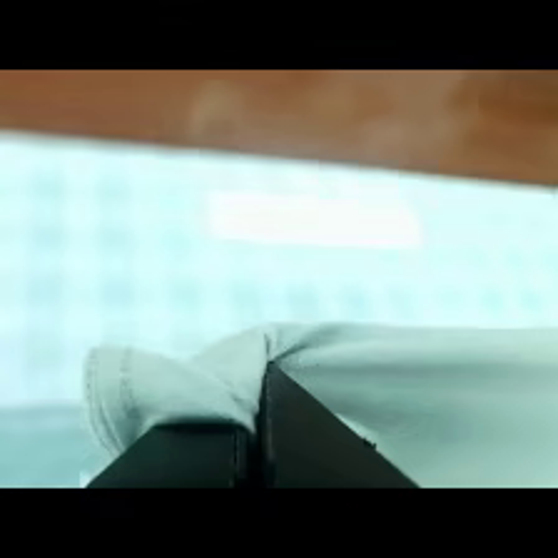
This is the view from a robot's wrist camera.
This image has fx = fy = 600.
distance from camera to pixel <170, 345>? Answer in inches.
roughly 26.3 inches
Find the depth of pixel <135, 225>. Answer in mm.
roughly 735 millimetres
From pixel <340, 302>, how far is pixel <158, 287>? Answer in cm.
roughly 23.8 centimetres
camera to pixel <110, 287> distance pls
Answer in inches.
roughly 26.8 inches
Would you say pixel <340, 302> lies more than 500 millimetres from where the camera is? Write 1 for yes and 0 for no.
1
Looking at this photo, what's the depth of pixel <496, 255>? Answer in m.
roughly 0.928 metres
